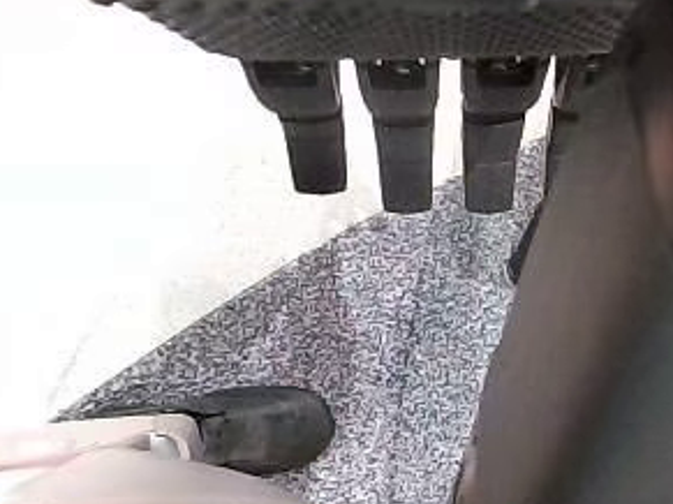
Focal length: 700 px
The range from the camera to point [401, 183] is 19 cm.
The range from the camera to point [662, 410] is 6 cm.
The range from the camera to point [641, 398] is 6 cm.
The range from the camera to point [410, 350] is 62 cm.
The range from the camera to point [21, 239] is 63 cm.
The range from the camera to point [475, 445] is 11 cm.
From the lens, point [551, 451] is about 8 cm away.
